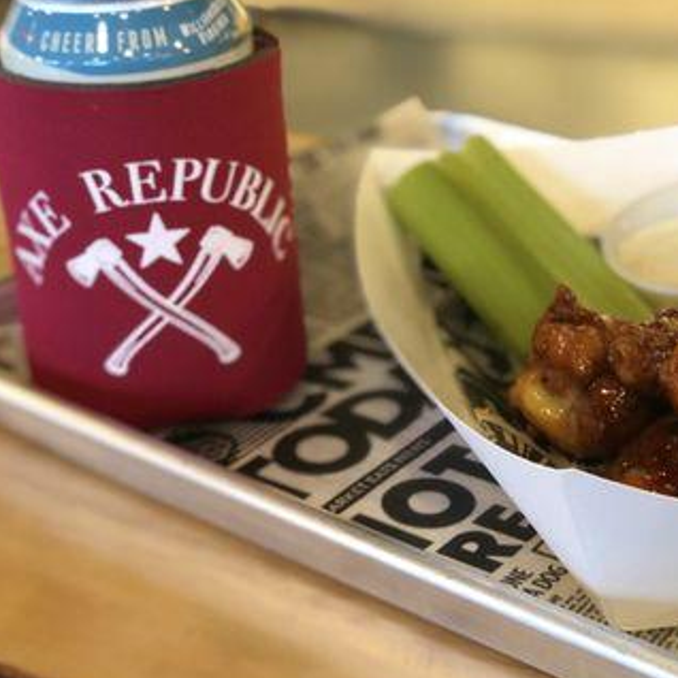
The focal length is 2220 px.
Tell me the width of the green celery at (538, 229) in the real world. Use centimeters. Answer: 1.8 centimetres
Looking at this photo, what's the depth of the green celery at (538, 229), in centimeters? Answer: 70.3 centimetres
